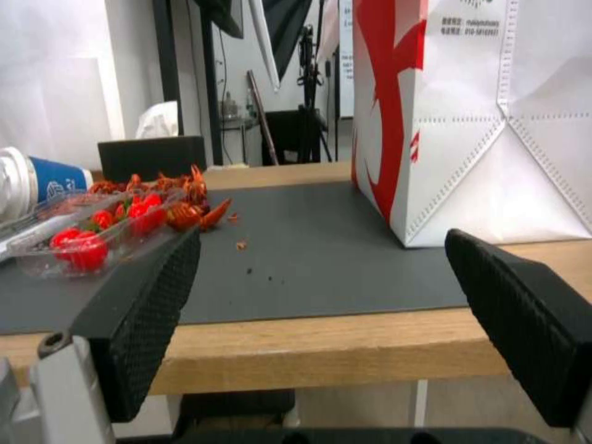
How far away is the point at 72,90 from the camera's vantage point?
0.76 metres

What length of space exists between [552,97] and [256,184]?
491 millimetres

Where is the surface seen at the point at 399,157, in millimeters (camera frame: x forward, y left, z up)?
(304, -103, 49)

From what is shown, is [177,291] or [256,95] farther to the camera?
[256,95]

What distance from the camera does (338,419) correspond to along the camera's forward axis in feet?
3.71

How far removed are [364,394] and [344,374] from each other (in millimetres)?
1159

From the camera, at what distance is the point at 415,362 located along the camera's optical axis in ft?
0.62

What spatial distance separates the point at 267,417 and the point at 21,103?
1070 millimetres

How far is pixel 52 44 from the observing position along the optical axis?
2.504 feet

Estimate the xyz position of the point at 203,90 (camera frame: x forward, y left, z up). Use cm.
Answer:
(134.0, 42.1, 44.2)

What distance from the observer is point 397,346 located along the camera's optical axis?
18.8 centimetres

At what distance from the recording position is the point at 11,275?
12.41 inches

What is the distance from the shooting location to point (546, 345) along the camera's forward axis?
0.237 ft

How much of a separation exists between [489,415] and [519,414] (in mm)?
112

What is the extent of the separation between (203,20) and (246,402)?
119.1cm

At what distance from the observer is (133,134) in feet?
2.80

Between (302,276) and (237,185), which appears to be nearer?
(302,276)

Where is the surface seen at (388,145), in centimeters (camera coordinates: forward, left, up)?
(33.1, -10.0, 6.3)

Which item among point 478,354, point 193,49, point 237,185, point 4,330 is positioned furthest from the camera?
point 193,49

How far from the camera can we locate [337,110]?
2522 millimetres

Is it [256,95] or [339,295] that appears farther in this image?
[256,95]

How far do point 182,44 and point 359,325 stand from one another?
1.11m

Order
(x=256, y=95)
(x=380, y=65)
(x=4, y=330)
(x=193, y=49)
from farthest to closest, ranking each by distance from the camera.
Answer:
(x=256, y=95)
(x=193, y=49)
(x=380, y=65)
(x=4, y=330)
